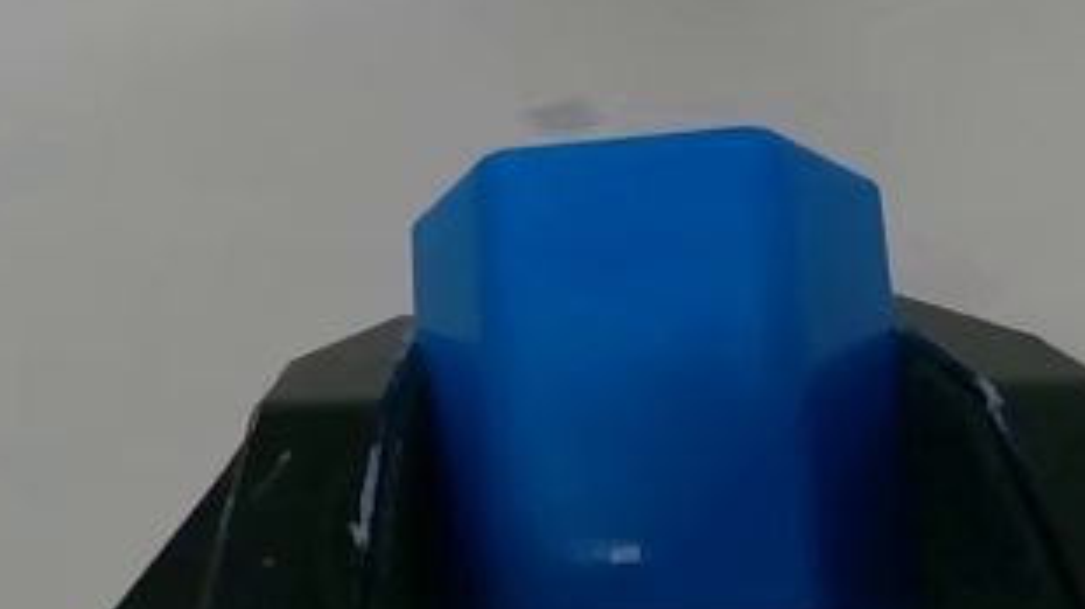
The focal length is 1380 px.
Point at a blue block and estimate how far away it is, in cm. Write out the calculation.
Pixel: (649, 313)
Edges: (437, 409), (894, 377)
Size in pixels = √((894 − 437)² + (409 − 377)²) = 458 px
Actual size ≈ 2.8 cm
Depth = focal length × actual size ÷ size in pixels = 1380 × 2.8 ÷ 458 = 8.4 cm
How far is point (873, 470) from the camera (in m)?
0.080
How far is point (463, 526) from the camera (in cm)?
8.1
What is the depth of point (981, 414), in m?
0.074
